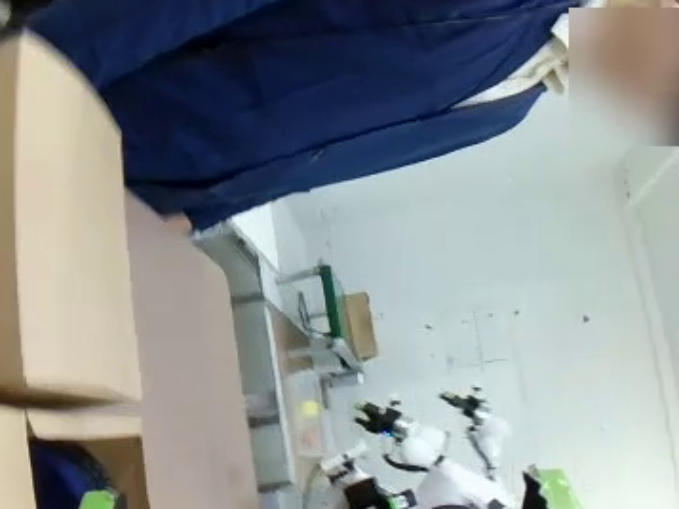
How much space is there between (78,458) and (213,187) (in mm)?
490

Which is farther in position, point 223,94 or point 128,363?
point 223,94

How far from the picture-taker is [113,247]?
0.530 meters

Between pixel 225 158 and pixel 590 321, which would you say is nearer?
pixel 225 158

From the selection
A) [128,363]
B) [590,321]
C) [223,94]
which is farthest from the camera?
[590,321]

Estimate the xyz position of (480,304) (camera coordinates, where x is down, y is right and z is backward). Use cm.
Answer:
(26.6, 76.7, -369.2)

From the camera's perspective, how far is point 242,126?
77.7 centimetres

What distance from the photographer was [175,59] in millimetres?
729

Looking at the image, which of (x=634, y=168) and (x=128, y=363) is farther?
(x=634, y=168)

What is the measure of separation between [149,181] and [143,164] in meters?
0.037

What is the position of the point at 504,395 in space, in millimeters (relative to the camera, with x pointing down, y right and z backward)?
(733, 879, -3515)

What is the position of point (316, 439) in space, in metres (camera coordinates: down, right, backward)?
(0.626, -0.074, -2.274)

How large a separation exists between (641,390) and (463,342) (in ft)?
3.348

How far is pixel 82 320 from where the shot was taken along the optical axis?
1.488ft

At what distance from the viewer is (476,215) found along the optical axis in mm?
3865

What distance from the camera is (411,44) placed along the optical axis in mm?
728

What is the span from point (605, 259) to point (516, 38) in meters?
3.204

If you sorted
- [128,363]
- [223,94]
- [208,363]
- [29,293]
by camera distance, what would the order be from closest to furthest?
1. [29,293]
2. [128,363]
3. [223,94]
4. [208,363]

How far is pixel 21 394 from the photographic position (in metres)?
0.390

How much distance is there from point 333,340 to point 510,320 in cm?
169.7

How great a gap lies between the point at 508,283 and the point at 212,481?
3.000 m

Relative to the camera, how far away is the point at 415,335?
3.693 metres

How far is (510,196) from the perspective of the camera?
3873mm
